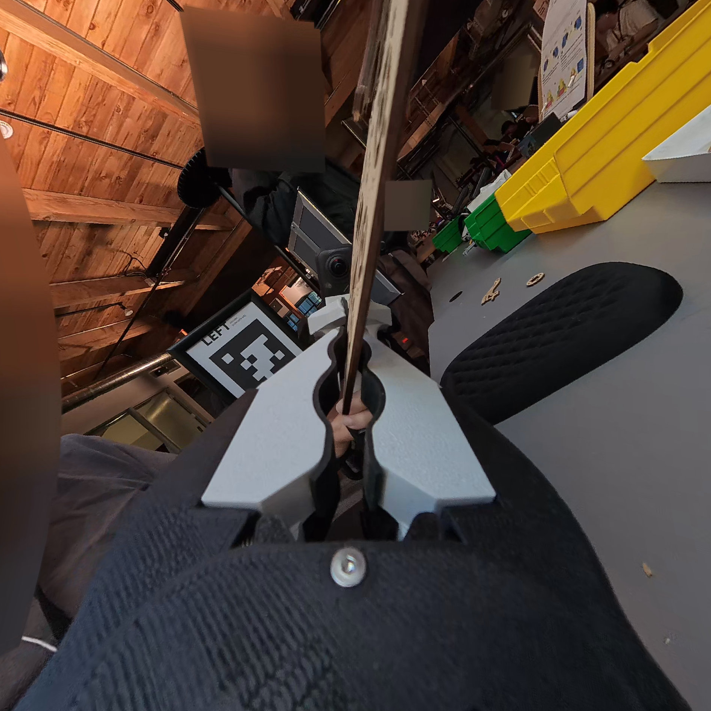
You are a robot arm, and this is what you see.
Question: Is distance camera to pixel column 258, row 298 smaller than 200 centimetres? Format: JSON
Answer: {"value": true}

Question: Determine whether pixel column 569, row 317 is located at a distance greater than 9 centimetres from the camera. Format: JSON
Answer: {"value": true}

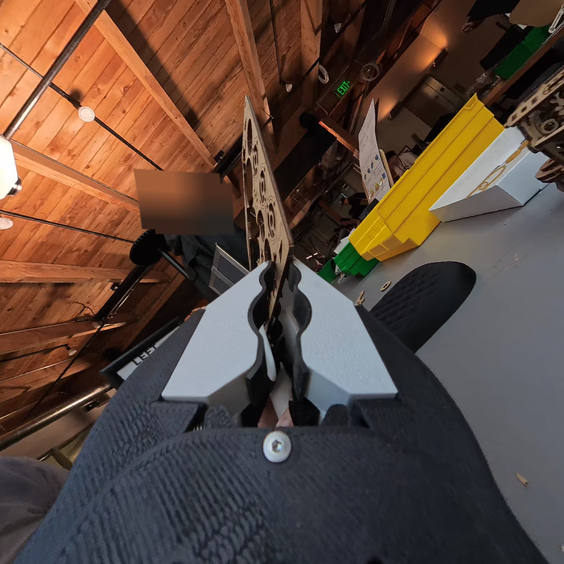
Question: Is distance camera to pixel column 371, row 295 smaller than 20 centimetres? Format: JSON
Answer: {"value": false}

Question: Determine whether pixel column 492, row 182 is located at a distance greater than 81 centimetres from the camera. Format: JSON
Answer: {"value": false}

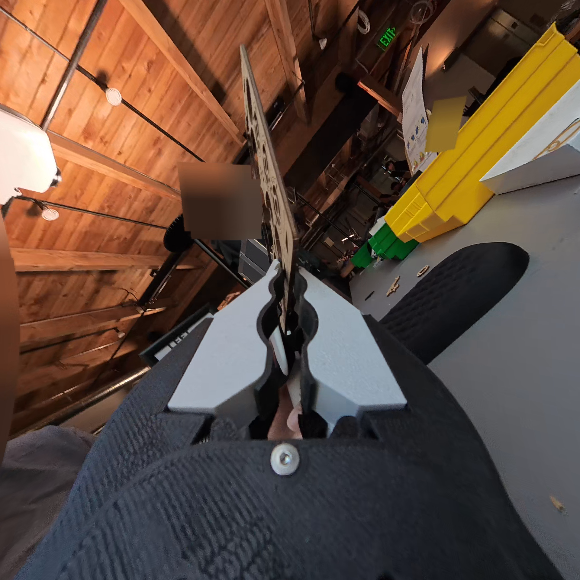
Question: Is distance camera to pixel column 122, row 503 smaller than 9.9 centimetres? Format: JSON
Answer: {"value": true}

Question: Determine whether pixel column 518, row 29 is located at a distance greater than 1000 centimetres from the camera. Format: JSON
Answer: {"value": false}

